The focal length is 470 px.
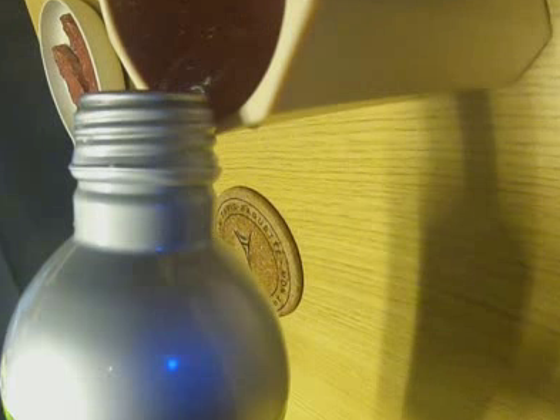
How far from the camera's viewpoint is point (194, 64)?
132 millimetres

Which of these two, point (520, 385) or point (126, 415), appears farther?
point (520, 385)

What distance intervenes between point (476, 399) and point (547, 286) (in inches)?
3.28

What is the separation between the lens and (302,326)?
1.059 ft

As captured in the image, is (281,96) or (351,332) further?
(351,332)

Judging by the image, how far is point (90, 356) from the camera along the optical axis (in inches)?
2.70

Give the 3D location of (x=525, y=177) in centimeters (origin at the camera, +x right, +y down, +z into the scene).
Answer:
(9.4, -2.0, 16.1)

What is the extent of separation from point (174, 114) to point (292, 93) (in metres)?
0.025

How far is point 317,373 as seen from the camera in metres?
0.324

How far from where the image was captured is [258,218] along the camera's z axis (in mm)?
317

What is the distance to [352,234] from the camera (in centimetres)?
25.4

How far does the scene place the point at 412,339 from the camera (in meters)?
0.236

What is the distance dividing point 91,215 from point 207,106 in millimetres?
33

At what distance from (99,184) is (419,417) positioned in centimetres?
24.5

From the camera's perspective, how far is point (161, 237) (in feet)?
0.266

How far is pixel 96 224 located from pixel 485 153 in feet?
0.495

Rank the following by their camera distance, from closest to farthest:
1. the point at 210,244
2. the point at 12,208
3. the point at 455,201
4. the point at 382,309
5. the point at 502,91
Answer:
the point at 210,244 → the point at 502,91 → the point at 455,201 → the point at 382,309 → the point at 12,208

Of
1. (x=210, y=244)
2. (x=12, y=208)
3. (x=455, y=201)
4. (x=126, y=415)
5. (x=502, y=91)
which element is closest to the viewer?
(x=126, y=415)

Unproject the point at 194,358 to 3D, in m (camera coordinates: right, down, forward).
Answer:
(-0.014, 0.028, 0.074)

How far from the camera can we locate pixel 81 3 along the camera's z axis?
0.360m

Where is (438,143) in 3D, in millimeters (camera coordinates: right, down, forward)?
(68, -35, 190)

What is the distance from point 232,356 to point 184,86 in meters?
0.087

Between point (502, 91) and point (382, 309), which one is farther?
point (382, 309)
